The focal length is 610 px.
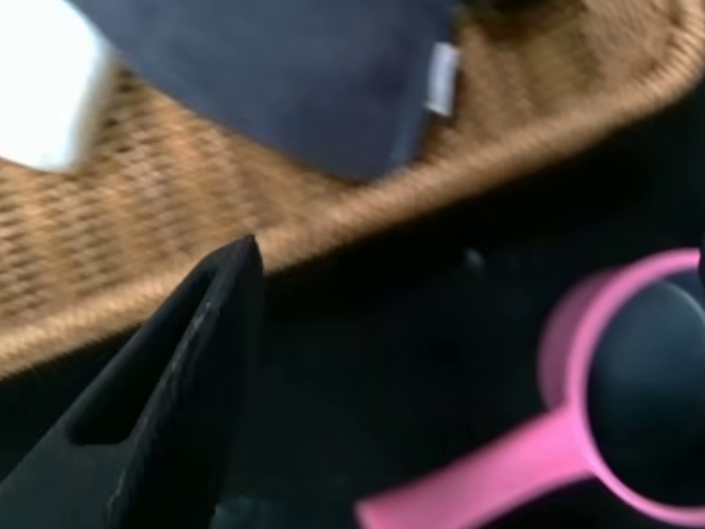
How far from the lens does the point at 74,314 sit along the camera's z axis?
0.177 meters

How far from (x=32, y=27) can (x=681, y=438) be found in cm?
28.2

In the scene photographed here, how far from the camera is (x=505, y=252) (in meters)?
0.241

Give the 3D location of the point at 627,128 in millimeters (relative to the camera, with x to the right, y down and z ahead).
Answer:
(115, -57, 240)

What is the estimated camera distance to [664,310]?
23.7 cm

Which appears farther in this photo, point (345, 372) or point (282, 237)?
point (345, 372)

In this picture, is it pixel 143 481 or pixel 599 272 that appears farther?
pixel 599 272

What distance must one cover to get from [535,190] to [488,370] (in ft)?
0.249

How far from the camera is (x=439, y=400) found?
24.0cm

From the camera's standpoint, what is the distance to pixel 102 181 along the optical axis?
238 mm

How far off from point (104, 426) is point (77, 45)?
0.168m

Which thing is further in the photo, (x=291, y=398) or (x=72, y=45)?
(x=291, y=398)

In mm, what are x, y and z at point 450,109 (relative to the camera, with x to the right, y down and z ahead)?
(39, -61, 235)

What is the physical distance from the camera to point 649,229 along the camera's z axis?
23.8 centimetres

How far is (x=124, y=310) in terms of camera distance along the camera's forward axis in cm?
17.7

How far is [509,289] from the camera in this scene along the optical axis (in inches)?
9.45

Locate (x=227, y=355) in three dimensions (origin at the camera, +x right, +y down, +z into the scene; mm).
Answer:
(-20, 15, 101)

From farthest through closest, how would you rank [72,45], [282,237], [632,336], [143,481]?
[632,336] → [72,45] → [282,237] → [143,481]

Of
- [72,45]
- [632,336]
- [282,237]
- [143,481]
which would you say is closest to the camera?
[143,481]

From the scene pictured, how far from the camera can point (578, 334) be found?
18.7cm

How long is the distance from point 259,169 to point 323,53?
2.15 inches

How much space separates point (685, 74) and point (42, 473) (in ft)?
0.623
